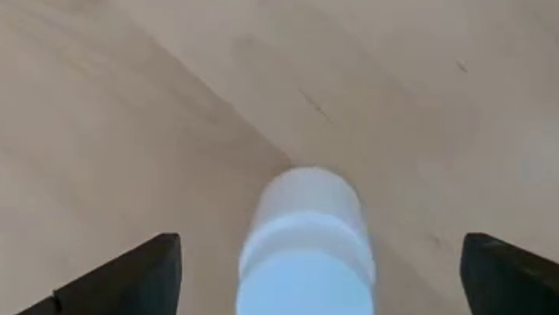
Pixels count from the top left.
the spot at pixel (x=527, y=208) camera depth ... 7.2 in
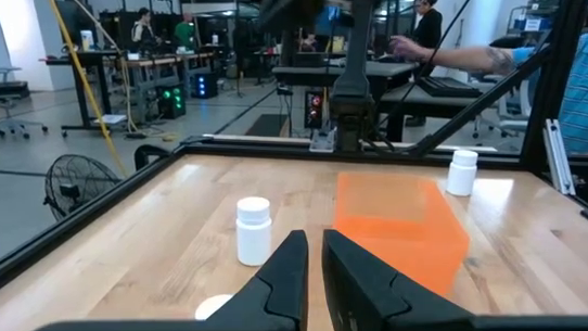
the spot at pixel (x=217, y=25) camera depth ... 196.0 in
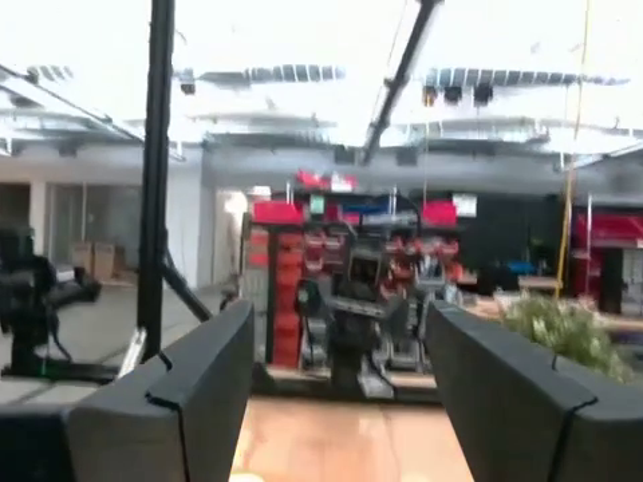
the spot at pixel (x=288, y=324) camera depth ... 109.6 in
